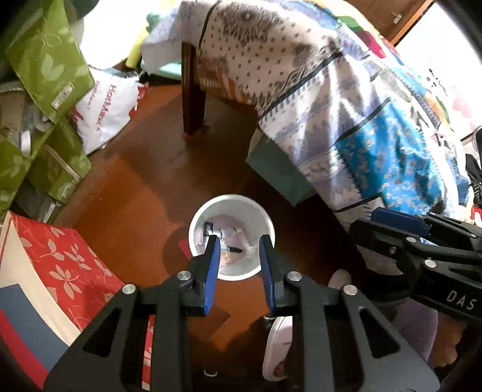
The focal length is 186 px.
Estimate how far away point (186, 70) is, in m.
0.349
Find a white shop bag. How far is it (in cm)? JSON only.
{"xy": [108, 109], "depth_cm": 46.3}
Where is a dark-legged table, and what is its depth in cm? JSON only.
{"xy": [193, 100], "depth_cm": 45.5}
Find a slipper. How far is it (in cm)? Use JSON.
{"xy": [278, 347], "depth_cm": 37.3}
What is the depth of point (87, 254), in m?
0.384
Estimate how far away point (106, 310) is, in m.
0.048
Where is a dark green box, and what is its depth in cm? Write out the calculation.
Position in the image: (277, 172)
Opposite edges: (250, 143), (308, 198)
Span in pixels = √((308 − 250)² + (198 − 143)²) = 80 px
Real span ≈ 26.4 cm
Depth = focal length × real span ÷ span in pixels = 186 × 26.4 ÷ 80 = 61.4 cm
